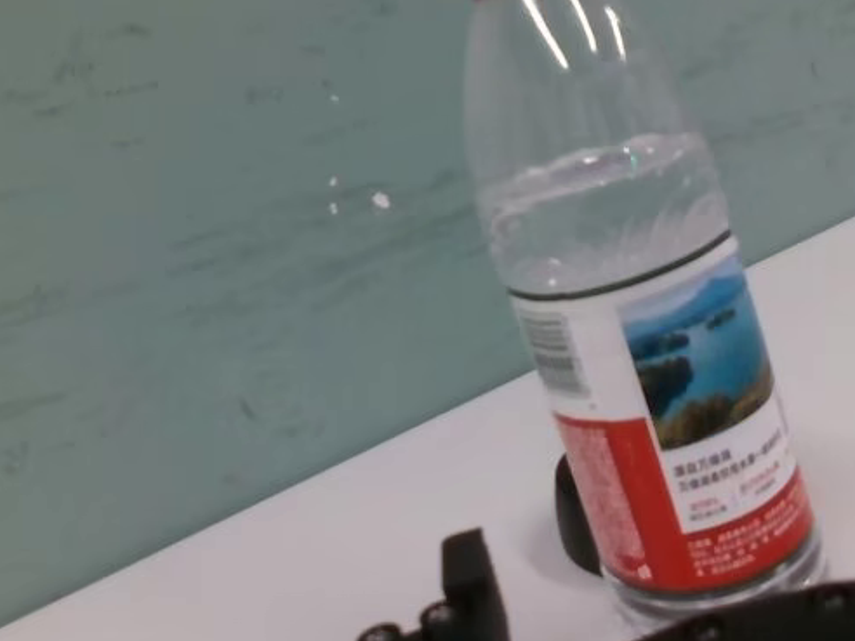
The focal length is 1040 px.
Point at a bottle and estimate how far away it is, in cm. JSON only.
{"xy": [600, 202], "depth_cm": 25.5}
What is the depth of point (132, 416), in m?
0.516
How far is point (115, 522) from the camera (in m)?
0.520
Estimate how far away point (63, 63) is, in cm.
48.3
